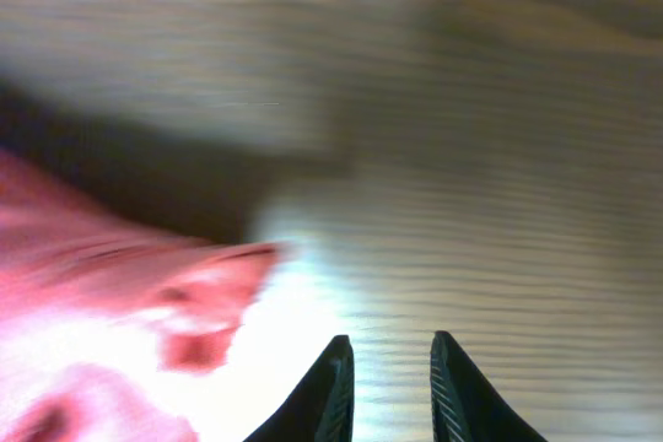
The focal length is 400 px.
1. For the next grasp on the red fabric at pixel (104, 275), shift left or shift right?
Left, as far as I can tell.
2. Project the fingertip-to-red fabric vector onto the approach axis: how long is it?
Still 4.2 cm.
